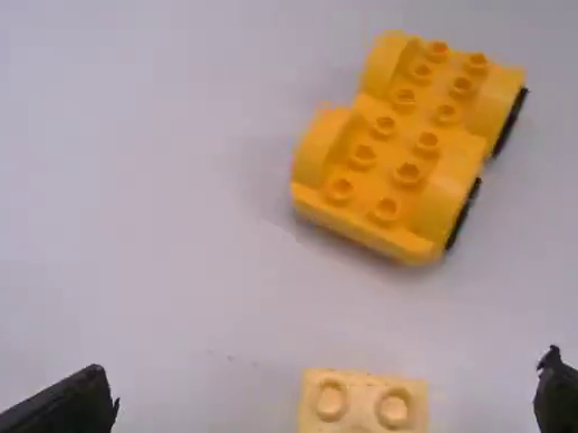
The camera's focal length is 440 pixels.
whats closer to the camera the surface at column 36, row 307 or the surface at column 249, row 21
It looks like the surface at column 36, row 307 is nearer.
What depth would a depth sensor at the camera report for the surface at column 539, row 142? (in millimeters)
It's 173 mm away.
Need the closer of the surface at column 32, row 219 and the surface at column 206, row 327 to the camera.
The surface at column 206, row 327, it seems.
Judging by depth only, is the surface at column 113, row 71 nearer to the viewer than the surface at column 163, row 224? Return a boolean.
false
